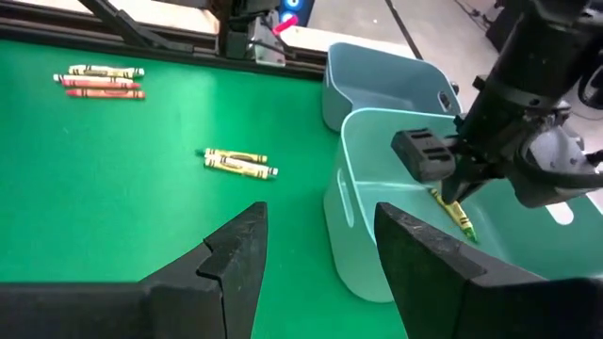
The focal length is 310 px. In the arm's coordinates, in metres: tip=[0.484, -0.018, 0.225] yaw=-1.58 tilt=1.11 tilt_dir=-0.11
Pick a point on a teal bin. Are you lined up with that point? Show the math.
Teal bin: pixel (549, 248)
Going straight down, the gripper lands: below the picture
Offset right in the picture ≈ 0.319 m
Offset up in the picture ≈ 0.107 m
Picture right, in the arm's axes = (cos(yaw), sin(yaw)) = (cos(-1.58), sin(-1.58)) = (-0.009, -1.000)
Picture up, in the arm's axes = (-sin(yaw), cos(yaw)) = (1.000, -0.009)
Move = offset right × picture right + offset up × picture up = 0.319 × (-0.009, -1.000) + 0.107 × (1.000, -0.009) = (0.104, -0.320) m
Goal = tip + move = (0.484, -0.018) + (0.104, -0.320) = (0.588, -0.338) m
Distance to move = √(0.104² + (-0.320)²) = 0.336 m
Lined up (within 0.02 m)? 0.336 ≥ 0.02, so no
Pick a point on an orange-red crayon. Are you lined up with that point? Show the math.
Orange-red crayon: pixel (85, 93)
Going straight down, the gripper lands: below the picture
Offset right in the picture ≈ -0.262 m
Offset up in the picture ≈ 0.280 m
Picture right, in the arm's axes = (cos(yaw), sin(yaw)) = (cos(-1.58), sin(-1.58)) = (-0.009, -1.000)
Picture up, in the arm's axes = (-sin(yaw), cos(yaw)) = (1.000, -0.009)
Move = offset right × picture right + offset up × picture up = -0.262 × (-0.009, -1.000) + 0.280 × (1.000, -0.009) = (0.282, 0.259) m
Goal = tip + move = (0.484, -0.018) + (0.282, 0.259) = (0.766, 0.241) m
Distance to move = √(0.282² + 0.259²) = 0.383 m
Lined up (within 0.02 m)? 0.383 ≥ 0.02, so no
